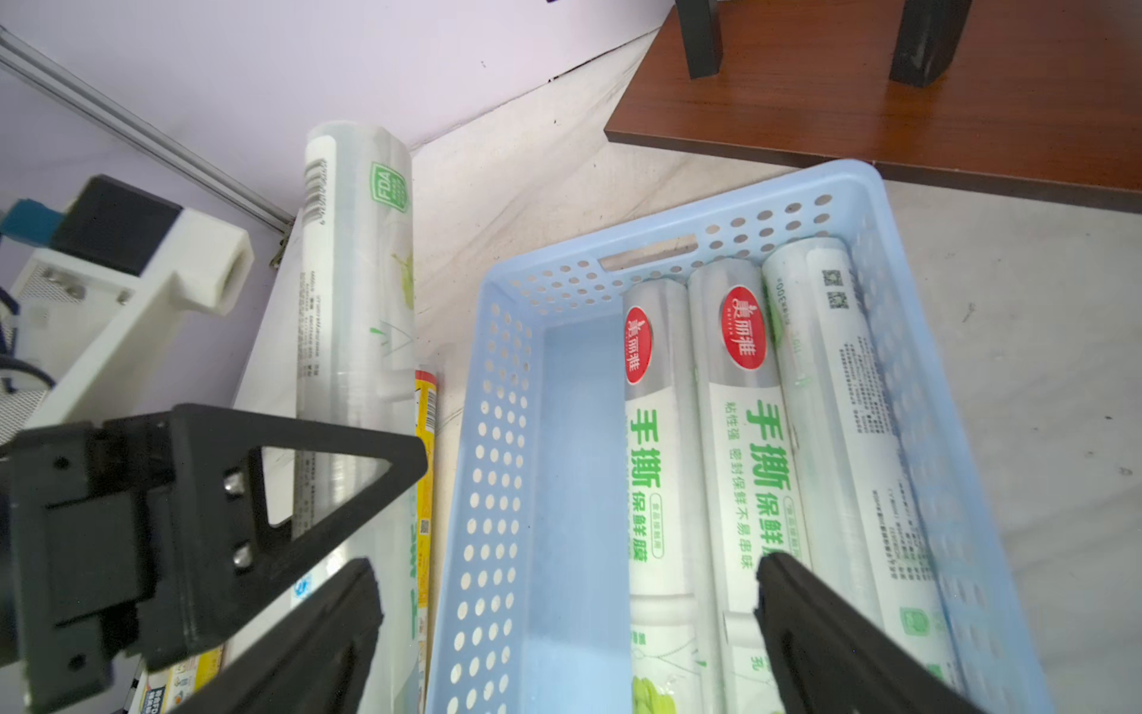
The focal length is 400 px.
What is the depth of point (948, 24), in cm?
24.5
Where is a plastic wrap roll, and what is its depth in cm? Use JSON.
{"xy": [675, 655], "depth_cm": 20.5}
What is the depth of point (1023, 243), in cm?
23.4
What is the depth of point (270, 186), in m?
0.71
